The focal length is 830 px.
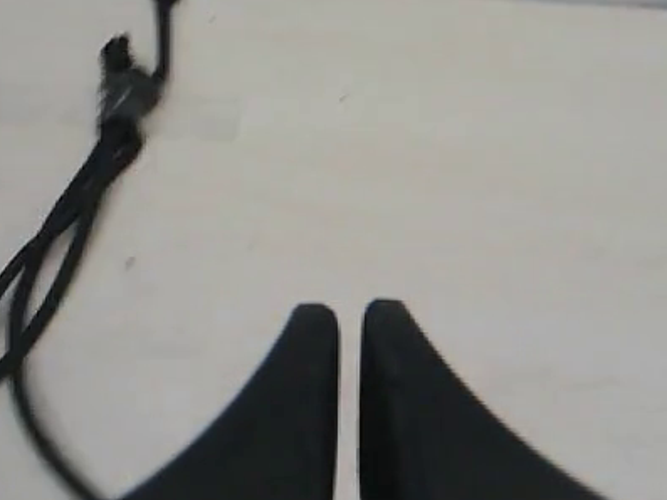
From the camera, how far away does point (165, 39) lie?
47.6 cm

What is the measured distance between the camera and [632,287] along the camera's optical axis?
0.38 metres

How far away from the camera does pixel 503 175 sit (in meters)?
0.42

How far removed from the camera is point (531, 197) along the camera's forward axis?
1.354ft

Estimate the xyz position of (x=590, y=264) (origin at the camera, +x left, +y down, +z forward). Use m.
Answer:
(-0.120, 0.006, 0.391)

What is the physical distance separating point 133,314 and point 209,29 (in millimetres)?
191

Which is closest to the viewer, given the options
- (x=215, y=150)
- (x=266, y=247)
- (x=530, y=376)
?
(x=530, y=376)

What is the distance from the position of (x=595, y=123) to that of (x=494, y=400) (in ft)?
0.55

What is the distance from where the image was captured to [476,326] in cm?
37.7

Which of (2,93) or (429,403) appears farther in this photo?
(2,93)

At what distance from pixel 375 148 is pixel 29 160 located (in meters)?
0.18

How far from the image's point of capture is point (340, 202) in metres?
0.41

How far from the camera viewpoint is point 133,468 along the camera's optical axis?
1.146 feet

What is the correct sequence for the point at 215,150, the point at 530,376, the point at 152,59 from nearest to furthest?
1. the point at 530,376
2. the point at 215,150
3. the point at 152,59

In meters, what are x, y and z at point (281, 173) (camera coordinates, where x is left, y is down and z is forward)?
(0.027, -0.039, 0.425)

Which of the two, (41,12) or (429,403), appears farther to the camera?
(41,12)

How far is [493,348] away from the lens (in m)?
0.37

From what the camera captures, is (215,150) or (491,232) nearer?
(491,232)

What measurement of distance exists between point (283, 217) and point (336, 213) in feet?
0.09

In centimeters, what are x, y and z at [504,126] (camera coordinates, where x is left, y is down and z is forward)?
(-9.1, -6.6, 43.7)

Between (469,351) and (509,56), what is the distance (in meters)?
0.19

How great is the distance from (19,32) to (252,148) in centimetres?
17.5

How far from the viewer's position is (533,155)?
1.399 ft
